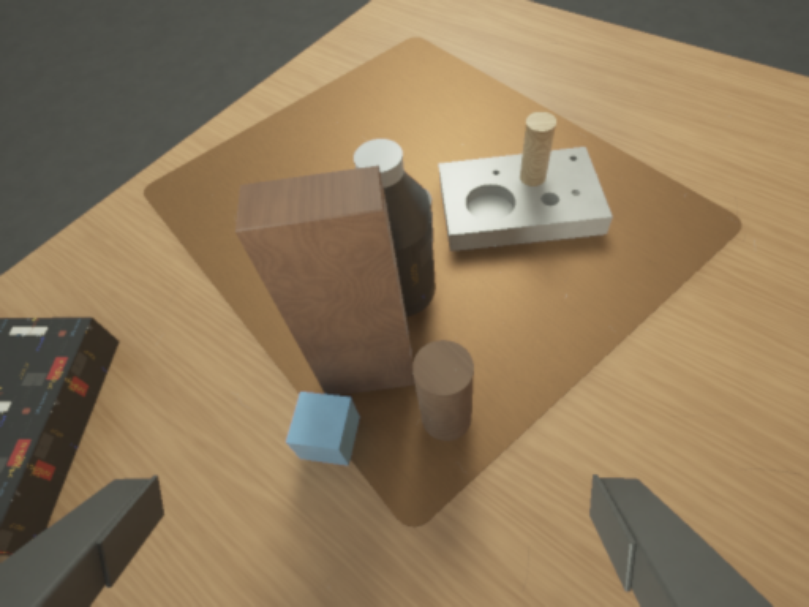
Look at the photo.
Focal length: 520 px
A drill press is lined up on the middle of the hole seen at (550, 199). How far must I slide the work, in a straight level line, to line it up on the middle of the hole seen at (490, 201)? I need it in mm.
51 mm.
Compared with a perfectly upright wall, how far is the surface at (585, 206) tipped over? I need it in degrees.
90°.
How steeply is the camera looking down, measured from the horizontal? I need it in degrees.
56°.
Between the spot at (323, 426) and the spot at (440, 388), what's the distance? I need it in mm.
90 mm.
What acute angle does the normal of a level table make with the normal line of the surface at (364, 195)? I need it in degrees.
0°.
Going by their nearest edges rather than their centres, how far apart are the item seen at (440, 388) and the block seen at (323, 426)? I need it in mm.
46 mm.
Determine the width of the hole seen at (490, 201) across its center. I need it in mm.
44 mm.
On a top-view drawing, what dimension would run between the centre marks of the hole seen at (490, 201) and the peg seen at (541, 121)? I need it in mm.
48 mm.
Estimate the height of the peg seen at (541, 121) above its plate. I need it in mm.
60 mm.
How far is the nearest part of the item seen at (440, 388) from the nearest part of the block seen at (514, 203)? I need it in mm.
134 mm.
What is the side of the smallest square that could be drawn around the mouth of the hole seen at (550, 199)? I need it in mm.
16 mm.
